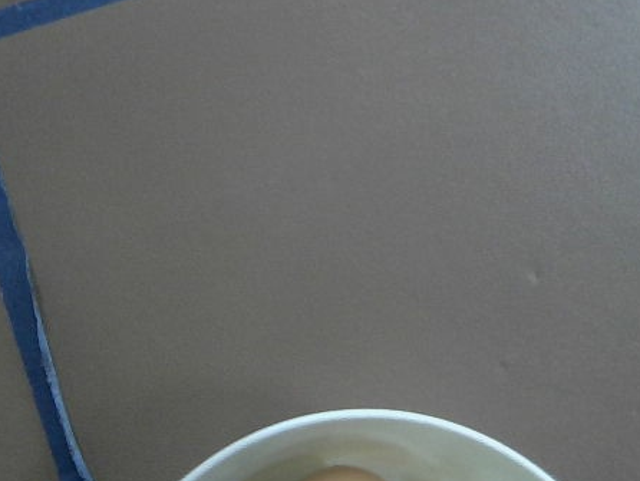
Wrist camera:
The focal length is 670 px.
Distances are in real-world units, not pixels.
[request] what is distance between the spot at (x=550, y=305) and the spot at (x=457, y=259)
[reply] ~3 cm
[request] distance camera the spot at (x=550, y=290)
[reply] ~20 cm
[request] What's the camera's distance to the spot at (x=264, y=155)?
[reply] ~20 cm
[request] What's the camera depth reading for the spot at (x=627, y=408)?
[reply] ~20 cm
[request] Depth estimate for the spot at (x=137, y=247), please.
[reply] ~19 cm
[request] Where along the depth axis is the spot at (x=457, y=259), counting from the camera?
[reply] ~20 cm
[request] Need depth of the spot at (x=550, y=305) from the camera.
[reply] ~20 cm
